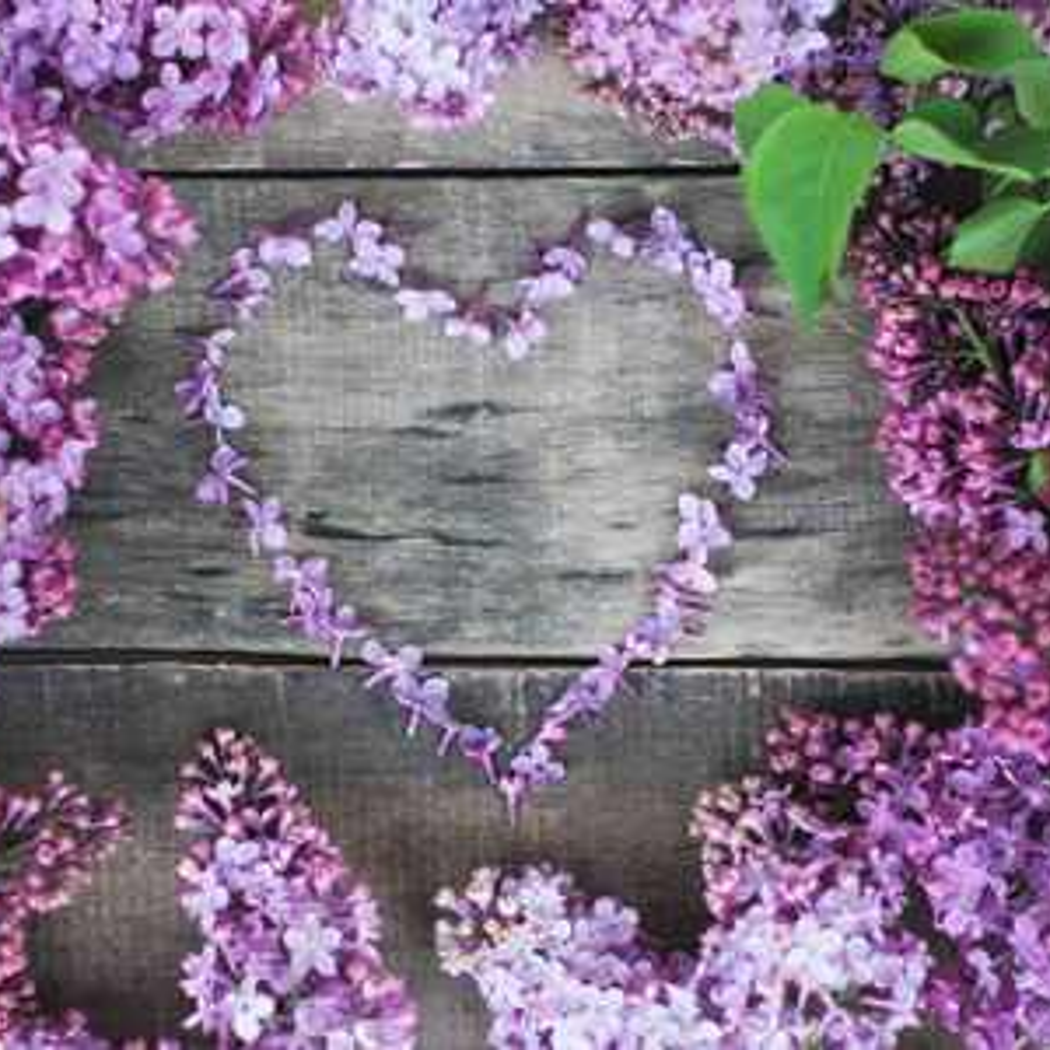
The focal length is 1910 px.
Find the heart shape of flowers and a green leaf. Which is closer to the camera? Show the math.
Heart shape of flowers: pixel (519, 341), depth ≈ 54.3 cm
Green leaf: pixel (810, 194), depth ≈ 46.5 cm
Compare the depths: 46.5 < 54.3
Closer to the camera: green leaf
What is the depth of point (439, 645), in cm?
55.2
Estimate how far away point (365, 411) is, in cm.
54.7
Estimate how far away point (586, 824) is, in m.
0.553
